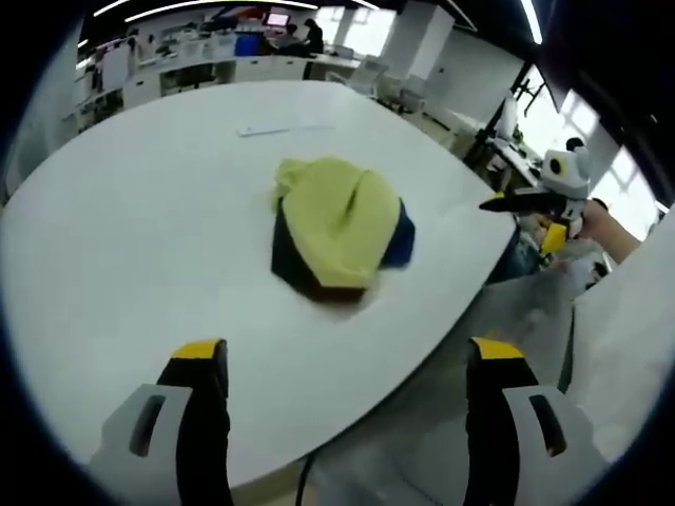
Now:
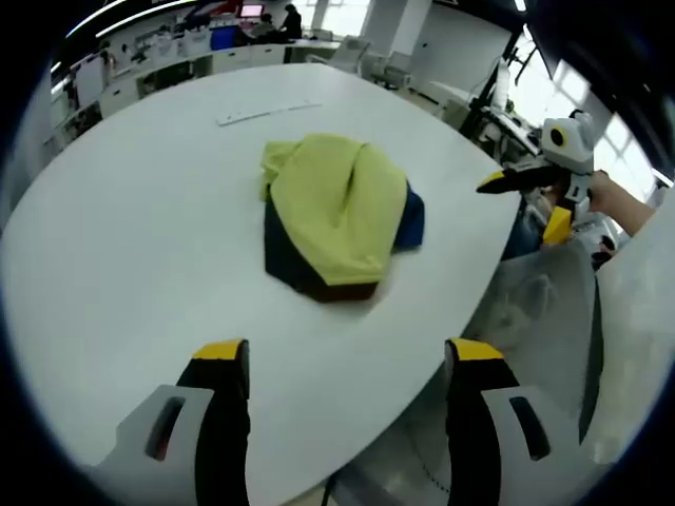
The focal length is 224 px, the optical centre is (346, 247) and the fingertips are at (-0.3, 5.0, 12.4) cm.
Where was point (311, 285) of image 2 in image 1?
[308, 286]
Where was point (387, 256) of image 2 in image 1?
[375, 269]
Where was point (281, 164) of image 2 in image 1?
[293, 181]
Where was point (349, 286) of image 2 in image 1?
[340, 288]
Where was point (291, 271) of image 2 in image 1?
[293, 272]
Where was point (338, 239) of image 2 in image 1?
[335, 250]
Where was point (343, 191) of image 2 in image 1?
[344, 210]
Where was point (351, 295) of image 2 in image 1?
[341, 297]
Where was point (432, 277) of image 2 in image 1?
[417, 292]
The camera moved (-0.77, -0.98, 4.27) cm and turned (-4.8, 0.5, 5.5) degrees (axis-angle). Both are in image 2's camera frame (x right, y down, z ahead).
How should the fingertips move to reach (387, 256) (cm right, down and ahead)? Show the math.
Same point in image 1: (375, 269)
Lens distortion: small
Corrected for the turn = (375, 269) rotated by (4.8, -0.5, -5.5) degrees = (374, 247)
Parallax in x = 374 - 387 = -13 px
Pixels from centre = 374 - 346 = 28 px
Depth = (focal length · move right - pixels from centre · move ahead) / parallax = (224 · (-0.77) - 28 · 4.27) / (-13) = (-172.48 - 119.56) / (-13) = -292.04 / (-13) = 22.5 cm
Right of the camera = (x - centre x) · depth / focal length = (387 - 346) · 22.5 / 224 = 4.1 cm
Down from the camera = (y - centre y) · depth / focal length = (256 - 247) · 22.5 / 224 = 0.9 cm
From the fingertips = (right, down, depth) - fingertips = (4.1, 0.9, 22.5) - (-0.3, 5.0, 12.4) = (4.4, -4.1, 10.1) cm
Between the fingers? no
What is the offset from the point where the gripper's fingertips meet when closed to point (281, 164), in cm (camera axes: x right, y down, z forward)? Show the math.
Same point in image 1: (293, 181)
Lens distortion: small
Corrected for the turn = (293, 181) rotated by (4.8, -0.5, -5.5) degrees = (282, 166)
Parallax in y = 166 - 164 = 2 px, too small to triangulate
Depth ≈ 26.9 cm
Right of the camera ≈ -8.5 cm
Down from the camera ≈ -10.7 cm
From the fingertips = (right, down, depth) - fingertips = (-8.5, -10.7, 26.9) - (-0.3, 5.0, 12.4) = (-8.2, -15.7, 14.5) cm
Between the fingers? no
